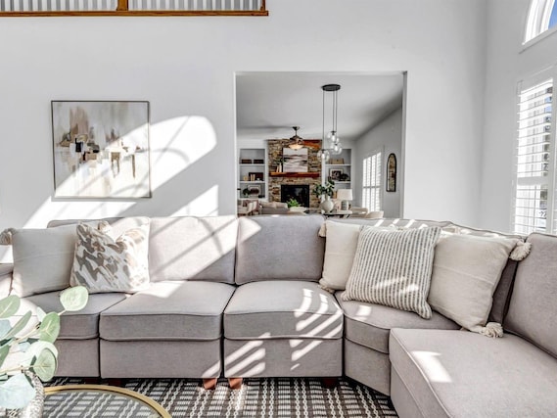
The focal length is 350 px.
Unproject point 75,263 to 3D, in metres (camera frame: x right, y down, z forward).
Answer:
(-1.20, 0.33, 2.09)

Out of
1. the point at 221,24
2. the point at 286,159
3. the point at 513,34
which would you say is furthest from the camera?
the point at 286,159

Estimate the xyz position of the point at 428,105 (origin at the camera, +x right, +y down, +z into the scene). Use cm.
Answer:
(152, -105, 345)

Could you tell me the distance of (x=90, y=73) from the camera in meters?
3.49

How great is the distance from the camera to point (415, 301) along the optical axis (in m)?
1.75

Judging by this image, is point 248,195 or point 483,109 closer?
point 483,109

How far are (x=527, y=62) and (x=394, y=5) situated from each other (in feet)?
4.49

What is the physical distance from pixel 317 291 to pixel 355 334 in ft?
1.33

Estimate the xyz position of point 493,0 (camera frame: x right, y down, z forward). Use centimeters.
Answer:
(204, -197, 321)

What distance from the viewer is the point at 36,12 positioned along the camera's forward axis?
3440 millimetres

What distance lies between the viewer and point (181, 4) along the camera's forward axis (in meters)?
3.55

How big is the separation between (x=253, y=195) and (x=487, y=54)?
7.90m

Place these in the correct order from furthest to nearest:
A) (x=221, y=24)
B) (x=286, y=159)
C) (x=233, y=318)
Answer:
(x=286, y=159) > (x=221, y=24) > (x=233, y=318)

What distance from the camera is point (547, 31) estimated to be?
2.43m

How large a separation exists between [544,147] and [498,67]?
1.04m

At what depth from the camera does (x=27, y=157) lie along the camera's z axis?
11.7 ft

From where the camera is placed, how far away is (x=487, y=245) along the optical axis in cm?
163

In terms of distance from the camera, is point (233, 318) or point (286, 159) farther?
point (286, 159)

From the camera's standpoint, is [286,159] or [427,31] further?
[286,159]

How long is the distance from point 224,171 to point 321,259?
1.64 meters

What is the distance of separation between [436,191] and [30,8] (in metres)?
4.50

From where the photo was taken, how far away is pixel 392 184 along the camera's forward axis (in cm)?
708

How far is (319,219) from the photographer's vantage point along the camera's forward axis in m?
2.44
